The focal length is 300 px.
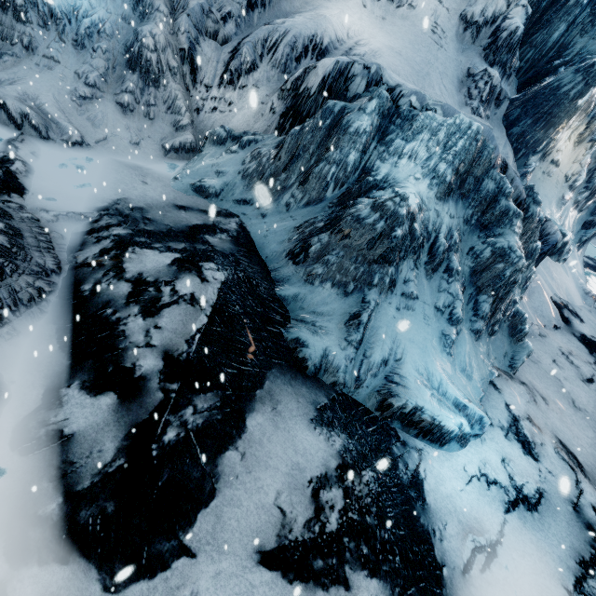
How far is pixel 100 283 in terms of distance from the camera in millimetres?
5852

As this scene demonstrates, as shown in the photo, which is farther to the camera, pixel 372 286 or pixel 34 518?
pixel 372 286

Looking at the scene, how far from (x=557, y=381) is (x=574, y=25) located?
2025cm

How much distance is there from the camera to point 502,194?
30.3ft

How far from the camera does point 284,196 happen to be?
373 inches

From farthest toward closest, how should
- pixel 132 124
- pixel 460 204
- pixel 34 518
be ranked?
pixel 132 124, pixel 460 204, pixel 34 518

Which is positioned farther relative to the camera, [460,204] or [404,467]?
[460,204]

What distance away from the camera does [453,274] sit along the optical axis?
8.76 metres

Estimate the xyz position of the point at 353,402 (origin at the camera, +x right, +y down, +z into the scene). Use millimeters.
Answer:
(1245, 2354, 6695)

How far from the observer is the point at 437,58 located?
15055mm

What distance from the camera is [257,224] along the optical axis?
364 inches

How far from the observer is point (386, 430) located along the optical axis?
6.57 meters

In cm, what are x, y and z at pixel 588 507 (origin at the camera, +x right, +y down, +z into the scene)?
(712, 513, 731)

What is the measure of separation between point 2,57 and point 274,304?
11070 mm

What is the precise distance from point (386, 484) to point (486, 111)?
1983 centimetres

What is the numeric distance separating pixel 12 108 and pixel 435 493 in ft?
46.4

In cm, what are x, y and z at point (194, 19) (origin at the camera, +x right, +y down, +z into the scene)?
(-360, -967, 1034)

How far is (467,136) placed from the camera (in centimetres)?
850

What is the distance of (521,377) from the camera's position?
10.2m

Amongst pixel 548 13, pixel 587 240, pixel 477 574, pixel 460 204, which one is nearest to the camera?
pixel 477 574

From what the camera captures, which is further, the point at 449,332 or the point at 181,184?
the point at 181,184

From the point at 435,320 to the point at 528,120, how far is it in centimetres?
1616

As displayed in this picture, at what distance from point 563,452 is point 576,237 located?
20.2 m
